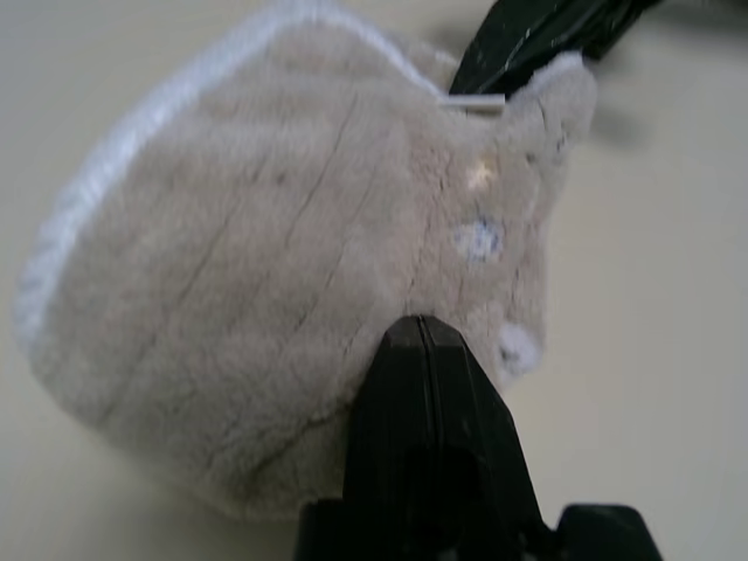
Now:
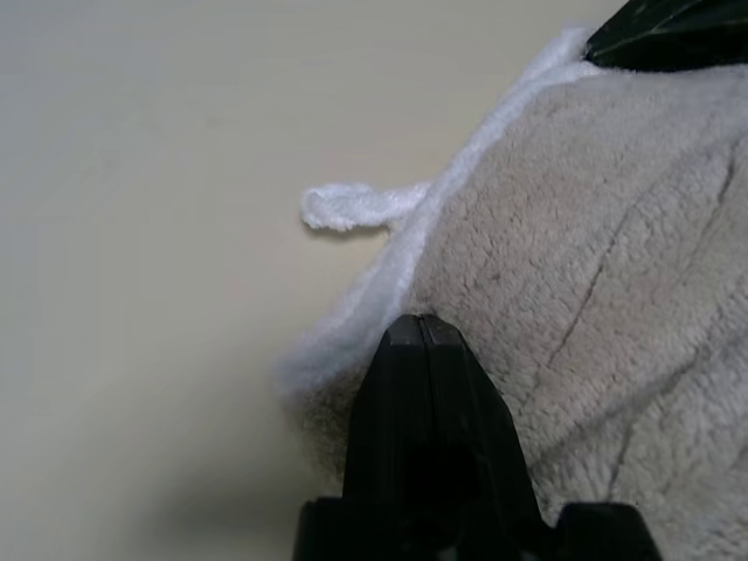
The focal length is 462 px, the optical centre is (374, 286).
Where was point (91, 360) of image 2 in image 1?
out of view
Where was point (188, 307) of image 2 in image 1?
out of view
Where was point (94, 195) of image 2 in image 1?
out of view
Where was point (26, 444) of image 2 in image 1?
out of view
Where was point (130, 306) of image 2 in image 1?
out of view
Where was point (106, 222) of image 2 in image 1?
out of view
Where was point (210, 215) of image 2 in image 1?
out of view
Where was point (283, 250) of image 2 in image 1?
hidden
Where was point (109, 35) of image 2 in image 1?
out of view
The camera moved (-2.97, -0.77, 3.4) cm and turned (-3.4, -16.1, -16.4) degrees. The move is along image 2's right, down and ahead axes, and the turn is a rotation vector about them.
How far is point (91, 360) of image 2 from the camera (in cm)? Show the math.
In image 1: out of view, so can't triangulate
Estimated depth ≈ 13.6 cm
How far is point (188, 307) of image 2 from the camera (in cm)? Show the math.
In image 1: out of view, so can't triangulate
Estimated depth ≈ 14.1 cm
